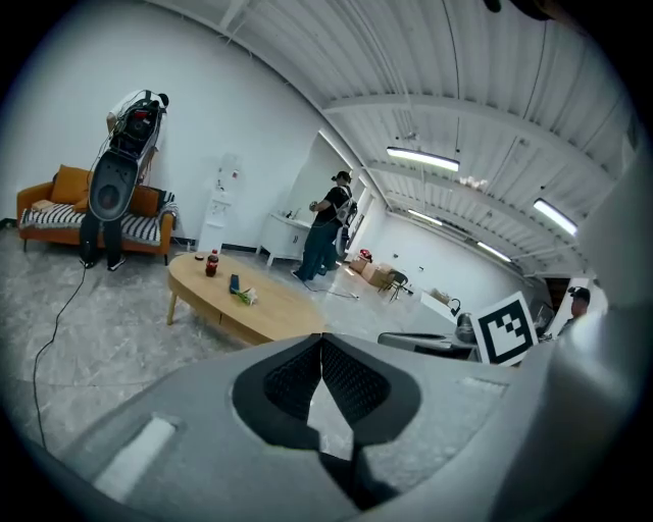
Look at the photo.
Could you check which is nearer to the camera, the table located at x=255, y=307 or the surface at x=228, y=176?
the table located at x=255, y=307

